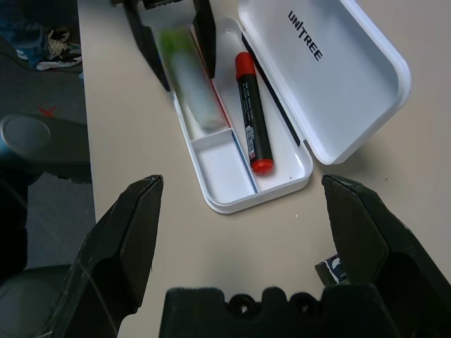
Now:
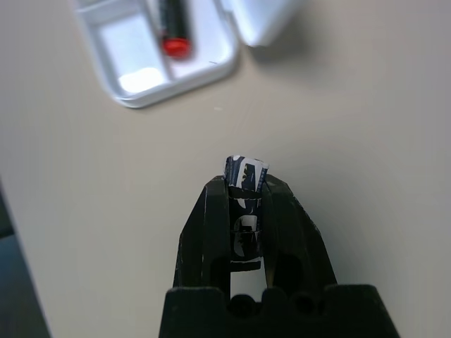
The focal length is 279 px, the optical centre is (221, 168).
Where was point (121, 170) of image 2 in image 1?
[212, 269]
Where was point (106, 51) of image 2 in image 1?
[205, 168]
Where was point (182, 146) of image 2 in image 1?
[268, 248]
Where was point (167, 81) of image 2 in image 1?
[254, 192]
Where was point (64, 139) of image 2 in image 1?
[164, 239]
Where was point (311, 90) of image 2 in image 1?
hidden
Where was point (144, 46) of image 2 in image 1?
[235, 165]
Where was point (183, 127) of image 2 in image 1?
[268, 231]
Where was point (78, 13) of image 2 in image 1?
[184, 142]
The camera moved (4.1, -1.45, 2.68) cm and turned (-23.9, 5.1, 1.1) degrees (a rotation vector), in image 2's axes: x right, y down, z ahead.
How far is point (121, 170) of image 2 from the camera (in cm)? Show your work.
Match in image 1: (212, 269)
Lens distortion: small
Corrected for the turn = (212, 269) rotated by (23.9, -5.1, -1.1) degrees = (189, 149)
Parallax in x = 189 - 121 = 68 px
Pixels from centre = 189 - 221 = -32 px
Depth = (focal length * move right - pixels from centre * move ahead) / parallax = (279 * 4.1 - (-32) * 2.68) / 68 = (1143.9 - (-85.76)) / 68 = 1229.66 / 68 = 18.1 cm
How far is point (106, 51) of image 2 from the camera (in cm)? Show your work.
Match in image 1: (205, 168)
Lens distortion: small
Corrected for the turn = (205, 168) rotated by (23.9, -5.1, -1.1) degrees = (176, 44)
Parallax in x = 176 - 106 = 70 px
Pixels from centre = 176 - 221 = -45 px
Depth = (focal length * move right - pixels from centre * move ahead) / parallax = (279 * 4.1 - (-45) * 2.68) / 70 = (1143.9 - (-120.6)) / 70 = 1264.5 / 70 = 18.1 cm
